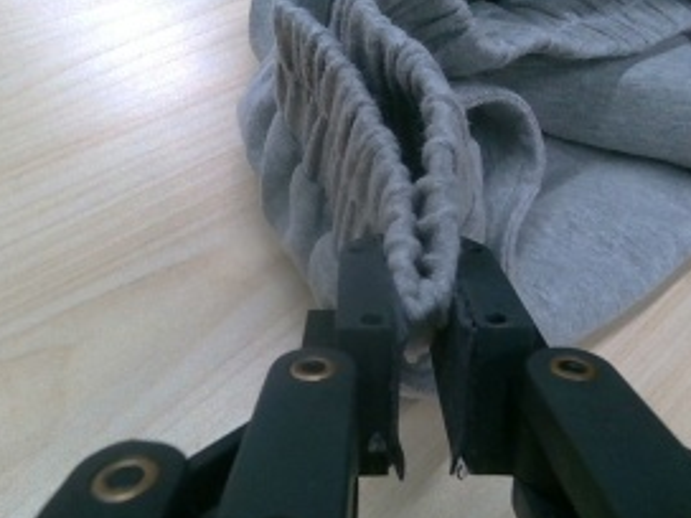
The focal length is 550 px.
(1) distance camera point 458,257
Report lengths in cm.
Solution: 9.4 centimeters
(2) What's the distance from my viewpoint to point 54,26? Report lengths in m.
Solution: 0.232 meters
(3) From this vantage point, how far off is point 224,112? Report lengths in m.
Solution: 0.212 meters
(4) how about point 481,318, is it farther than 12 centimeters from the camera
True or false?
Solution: false
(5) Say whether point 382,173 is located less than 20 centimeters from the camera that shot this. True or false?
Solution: true
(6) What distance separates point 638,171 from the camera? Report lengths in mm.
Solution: 195 millimeters
